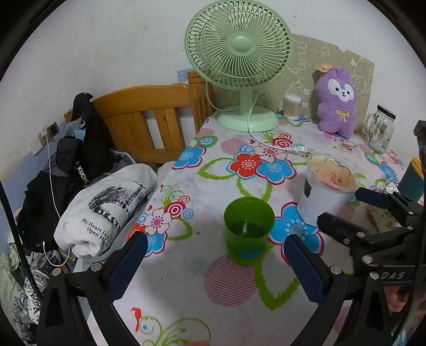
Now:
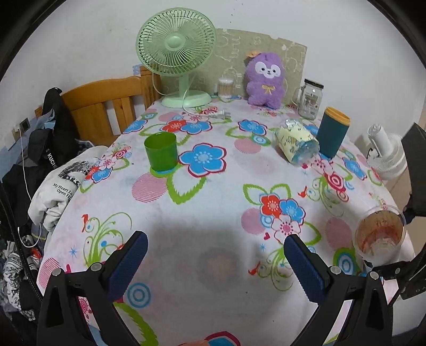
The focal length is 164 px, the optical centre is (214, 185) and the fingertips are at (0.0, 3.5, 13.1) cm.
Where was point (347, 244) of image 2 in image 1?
out of view
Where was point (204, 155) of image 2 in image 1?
[298, 226]
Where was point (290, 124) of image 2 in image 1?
[388, 188]
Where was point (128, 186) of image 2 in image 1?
[197, 275]
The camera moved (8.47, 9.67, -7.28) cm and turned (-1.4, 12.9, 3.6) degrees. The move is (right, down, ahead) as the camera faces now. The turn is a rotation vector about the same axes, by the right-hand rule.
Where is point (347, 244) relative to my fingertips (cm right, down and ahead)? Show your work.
In image 1: out of view, so can't triangulate
Estimated depth ≈ 16.6 cm
Right of the camera ≈ 19.0 cm
Down from the camera ≈ 8.3 cm
From the fingertips = (right, down, depth) − fingertips = (19.0, 8.3, 16.6) − (0.0, 3.5, 13.1) = (19.0, 4.8, 3.5) cm
Is that point where the fingertips would close? no
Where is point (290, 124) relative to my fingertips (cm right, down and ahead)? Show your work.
In image 1: (388, 188)
Lens distortion: too large to triangulate
Estimated depth ≈ 26.3 cm
Right of the camera ≈ 13.8 cm
Down from the camera ≈ -11.3 cm
From the fingertips = (right, down, depth) − fingertips = (13.8, -11.3, 26.3) − (0.0, 3.5, 13.1) = (13.8, -14.8, 13.2) cm
Is that point where the fingertips would close? no
